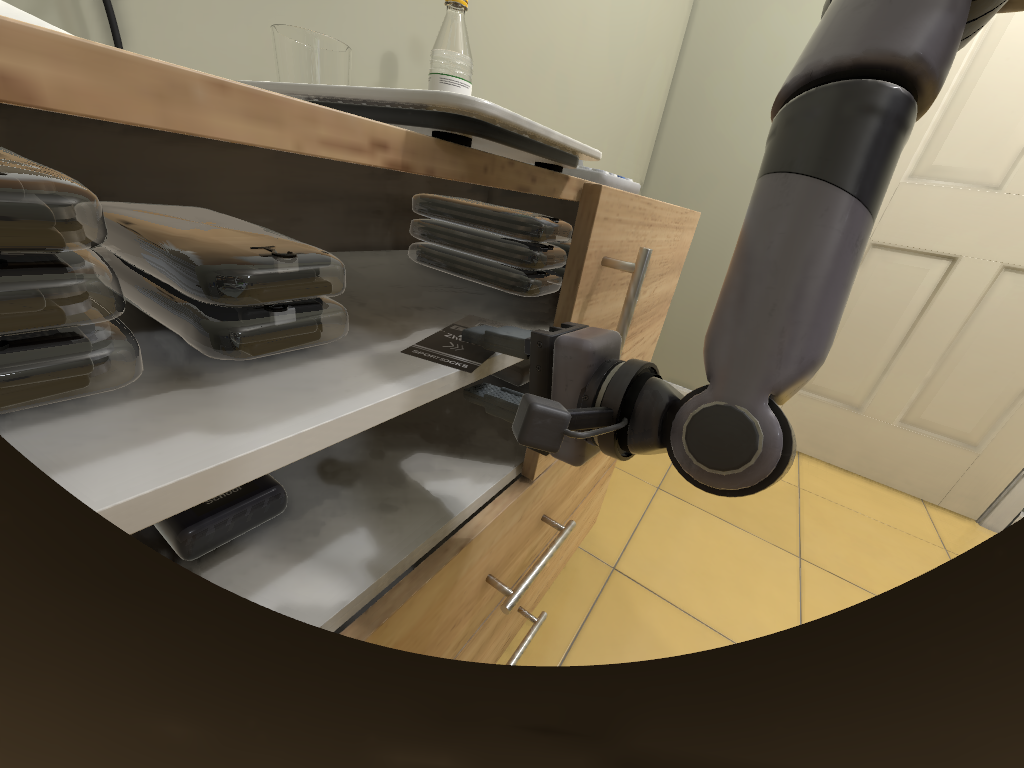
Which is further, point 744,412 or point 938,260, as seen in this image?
point 938,260

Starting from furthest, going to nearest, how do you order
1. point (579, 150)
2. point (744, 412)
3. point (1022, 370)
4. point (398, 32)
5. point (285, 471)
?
point (1022, 370), point (398, 32), point (285, 471), point (579, 150), point (744, 412)

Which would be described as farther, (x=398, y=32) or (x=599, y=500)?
(x=599, y=500)

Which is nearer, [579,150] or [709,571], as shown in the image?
[579,150]

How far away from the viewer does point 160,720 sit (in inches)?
0.77

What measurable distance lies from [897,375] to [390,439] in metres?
1.778

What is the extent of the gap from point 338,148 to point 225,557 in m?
0.307

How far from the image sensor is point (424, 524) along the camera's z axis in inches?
14.40

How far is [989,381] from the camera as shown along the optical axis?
1.296 metres

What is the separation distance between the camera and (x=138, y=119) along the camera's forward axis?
0.379ft

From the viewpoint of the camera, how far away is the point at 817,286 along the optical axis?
20.2cm

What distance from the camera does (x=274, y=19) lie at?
0.482m

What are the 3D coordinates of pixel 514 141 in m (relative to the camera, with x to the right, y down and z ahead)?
(0.001, -0.138, 0.228)

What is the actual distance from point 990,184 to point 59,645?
1.947 metres

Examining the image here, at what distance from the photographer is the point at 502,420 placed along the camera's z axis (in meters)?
0.550

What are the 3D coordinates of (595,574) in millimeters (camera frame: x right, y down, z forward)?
(199, 453, 952)

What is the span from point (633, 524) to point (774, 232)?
1048mm

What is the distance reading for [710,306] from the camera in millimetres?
1679

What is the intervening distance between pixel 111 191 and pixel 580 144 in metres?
0.479

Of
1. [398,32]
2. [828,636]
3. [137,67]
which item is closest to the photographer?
[828,636]

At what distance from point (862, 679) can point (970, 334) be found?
195.1 centimetres

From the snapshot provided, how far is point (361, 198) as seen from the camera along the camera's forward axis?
2.095 feet

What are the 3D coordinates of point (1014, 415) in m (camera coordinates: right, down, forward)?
(1.611, 0.101, 1.283)
